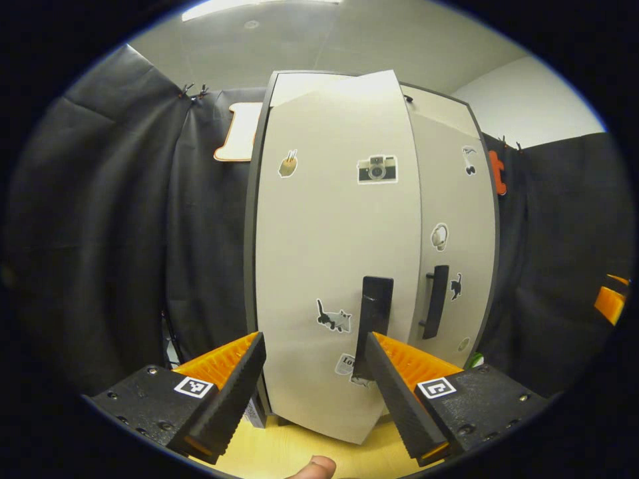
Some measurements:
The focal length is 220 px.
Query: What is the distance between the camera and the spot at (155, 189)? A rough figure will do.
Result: 52 cm
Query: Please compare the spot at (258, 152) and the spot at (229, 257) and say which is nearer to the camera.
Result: the spot at (258, 152)
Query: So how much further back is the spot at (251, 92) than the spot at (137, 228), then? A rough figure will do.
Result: 19 cm
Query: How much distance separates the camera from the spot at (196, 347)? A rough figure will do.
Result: 61 cm
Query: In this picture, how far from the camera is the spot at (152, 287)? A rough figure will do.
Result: 50 cm
